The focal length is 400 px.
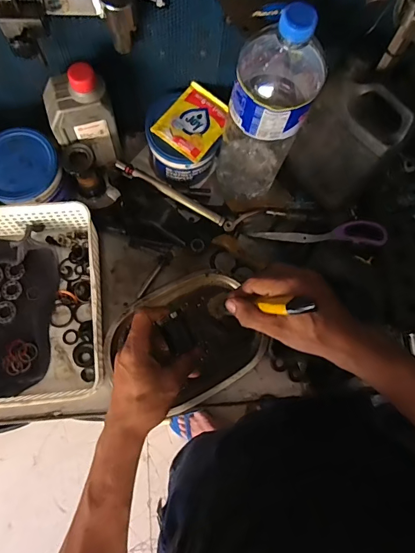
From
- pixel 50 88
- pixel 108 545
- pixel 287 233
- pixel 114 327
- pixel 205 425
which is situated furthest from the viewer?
pixel 205 425

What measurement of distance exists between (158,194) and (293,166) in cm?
21.0

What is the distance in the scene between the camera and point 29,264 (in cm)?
55.6

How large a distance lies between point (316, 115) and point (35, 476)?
132.6cm

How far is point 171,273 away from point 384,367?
1.019 ft

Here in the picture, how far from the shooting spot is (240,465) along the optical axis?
52.8 centimetres

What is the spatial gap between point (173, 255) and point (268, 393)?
0.24 metres

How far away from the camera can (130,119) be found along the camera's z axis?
0.61 meters

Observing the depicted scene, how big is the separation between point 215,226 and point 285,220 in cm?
10.7

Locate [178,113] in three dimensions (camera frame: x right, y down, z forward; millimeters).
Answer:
(-39, -221, 531)

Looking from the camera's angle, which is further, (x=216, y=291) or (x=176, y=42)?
(x=216, y=291)

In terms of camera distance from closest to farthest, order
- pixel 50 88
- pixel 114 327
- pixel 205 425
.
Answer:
pixel 50 88, pixel 114 327, pixel 205 425

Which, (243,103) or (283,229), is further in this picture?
(283,229)

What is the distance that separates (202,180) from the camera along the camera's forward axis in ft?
2.05

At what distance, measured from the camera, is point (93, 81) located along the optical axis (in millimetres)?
448

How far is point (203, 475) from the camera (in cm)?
55.7

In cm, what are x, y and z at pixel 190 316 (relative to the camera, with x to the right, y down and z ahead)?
(-2.5, 5.6, 56.7)

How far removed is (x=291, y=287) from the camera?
0.42m

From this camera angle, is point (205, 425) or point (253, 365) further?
point (205, 425)

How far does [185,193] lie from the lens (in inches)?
23.52

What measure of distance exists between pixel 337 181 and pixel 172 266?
0.26 m

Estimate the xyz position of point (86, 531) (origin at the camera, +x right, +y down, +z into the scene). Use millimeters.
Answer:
(-110, 231, 367)

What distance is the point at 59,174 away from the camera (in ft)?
1.69
